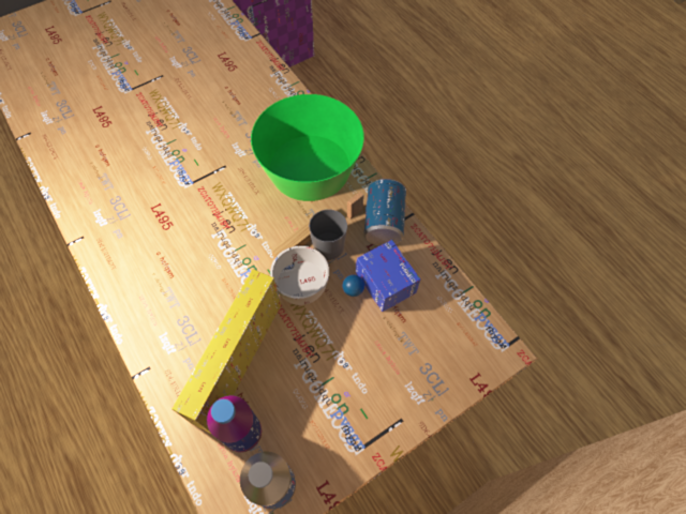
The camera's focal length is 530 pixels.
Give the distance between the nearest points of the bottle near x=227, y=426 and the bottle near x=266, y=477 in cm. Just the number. 3.0
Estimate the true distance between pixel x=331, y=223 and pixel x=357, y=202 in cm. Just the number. 6.4
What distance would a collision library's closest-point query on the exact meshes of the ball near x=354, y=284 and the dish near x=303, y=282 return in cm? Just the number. 2.7
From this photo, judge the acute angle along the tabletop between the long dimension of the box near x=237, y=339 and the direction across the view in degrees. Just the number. 66
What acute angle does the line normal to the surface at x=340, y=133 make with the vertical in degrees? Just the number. 75
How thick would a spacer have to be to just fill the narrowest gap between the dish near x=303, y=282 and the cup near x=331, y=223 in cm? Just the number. 0.7
